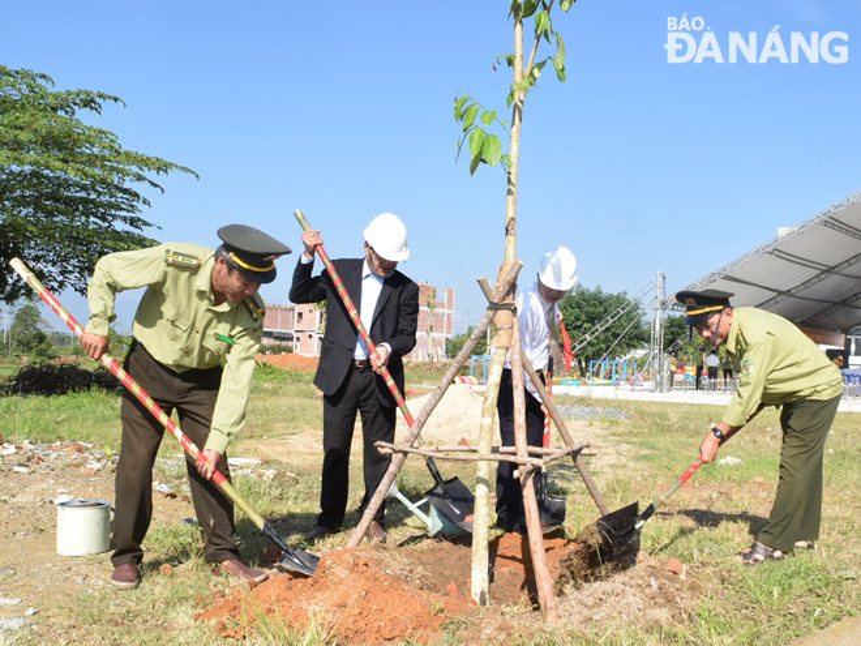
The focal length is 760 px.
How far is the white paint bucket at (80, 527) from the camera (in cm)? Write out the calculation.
Opposite edges: (82, 498), (82, 556)
Physical span ≈ 31.3 cm
Apparent span = 556 - 498 = 58 px
Distance = focal length × physical span / apparent span = 760 × 31.3 / 58 = 410.1 cm
